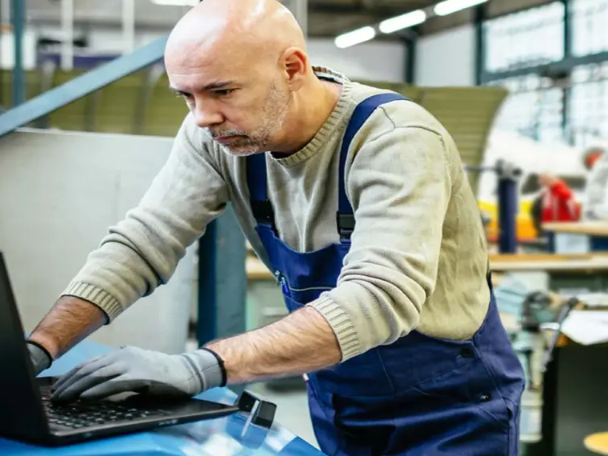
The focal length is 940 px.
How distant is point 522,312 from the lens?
2.97 metres

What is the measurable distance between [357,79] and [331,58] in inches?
286

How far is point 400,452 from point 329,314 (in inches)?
14.1

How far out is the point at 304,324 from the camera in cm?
111

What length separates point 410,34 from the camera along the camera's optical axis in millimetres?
18018

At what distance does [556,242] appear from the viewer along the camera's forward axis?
6677 millimetres

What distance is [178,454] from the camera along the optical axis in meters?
0.89

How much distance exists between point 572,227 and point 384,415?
491 centimetres

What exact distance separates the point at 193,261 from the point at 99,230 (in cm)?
21

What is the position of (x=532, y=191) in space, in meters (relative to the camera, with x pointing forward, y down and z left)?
(7.82, -0.30, -1.90)

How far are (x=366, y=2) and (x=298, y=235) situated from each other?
51.5 feet

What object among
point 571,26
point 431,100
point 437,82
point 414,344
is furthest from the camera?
point 437,82

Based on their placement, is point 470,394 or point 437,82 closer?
point 470,394

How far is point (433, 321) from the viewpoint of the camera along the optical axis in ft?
4.32

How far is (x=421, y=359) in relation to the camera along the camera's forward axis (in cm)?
133

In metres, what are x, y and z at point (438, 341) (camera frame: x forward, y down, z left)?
(1.33, 0.16, -0.19)

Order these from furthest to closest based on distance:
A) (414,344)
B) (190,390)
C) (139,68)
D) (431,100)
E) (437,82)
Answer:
(437,82), (431,100), (139,68), (414,344), (190,390)

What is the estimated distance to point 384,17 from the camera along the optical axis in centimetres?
1726

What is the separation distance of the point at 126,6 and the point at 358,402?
859 cm

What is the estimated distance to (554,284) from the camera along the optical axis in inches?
185

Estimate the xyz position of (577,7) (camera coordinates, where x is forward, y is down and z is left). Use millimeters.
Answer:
(13711, -3207, -3974)

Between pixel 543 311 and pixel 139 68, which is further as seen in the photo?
pixel 543 311
